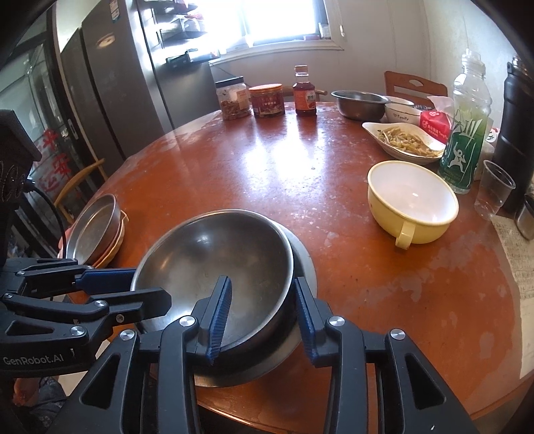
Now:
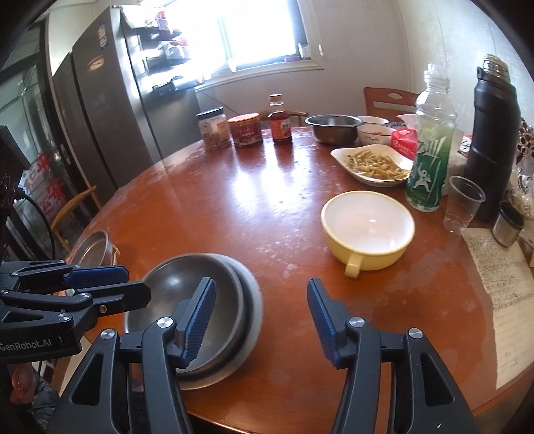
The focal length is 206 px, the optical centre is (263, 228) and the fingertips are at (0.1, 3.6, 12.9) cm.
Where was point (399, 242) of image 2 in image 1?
[442, 217]
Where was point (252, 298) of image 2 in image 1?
[300, 265]
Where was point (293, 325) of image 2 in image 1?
[340, 302]
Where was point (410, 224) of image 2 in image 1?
[453, 200]
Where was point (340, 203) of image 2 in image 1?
[383, 171]
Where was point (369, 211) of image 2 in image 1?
[412, 184]
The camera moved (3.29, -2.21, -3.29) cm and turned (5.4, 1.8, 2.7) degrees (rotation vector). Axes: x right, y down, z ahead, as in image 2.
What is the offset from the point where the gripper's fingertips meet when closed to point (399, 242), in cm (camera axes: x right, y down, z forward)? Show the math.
Same point in image 1: (442, 217)
Lens distortion: too large to triangulate
Depth ≈ 19.5 cm
Right of the camera ≈ 15.2 cm
Down from the camera ≈ 1.5 cm
Offset = (right, down, depth) − fingertips = (15.2, 1.5, 19.5) − (0.1, 3.6, 12.9) = (15.1, -2.1, 6.6) cm
Is that point where the fingertips would close? no
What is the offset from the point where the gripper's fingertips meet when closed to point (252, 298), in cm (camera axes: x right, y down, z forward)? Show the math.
Same point in image 1: (300, 265)
Lens distortion: small
With the camera's turn undone = (300, 265) rotated by (-5.4, -1.8, -2.7) degrees = (296, 284)
Parallax in x = 296 − 252 = 44 px
Pixels from centre = 296 − 263 = 33 px
Depth = (focal length × move right − pixels from centre × move ahead) ÷ parallax = (206 × 3.29 − 33 × (-3.29)) ÷ 44 = (677.74 − (-108.57)) ÷ 44 = 786.31 ÷ 44 = 17.9 cm
Right of the camera ≈ -1.0 cm
Down from the camera ≈ 6.4 cm
Offset = (right, down, depth) − fingertips = (-1.0, 6.4, 17.9) − (0.1, 3.6, 12.9) = (-1.1, 2.8, 5.0) cm
Is that point where the fingertips would close? no
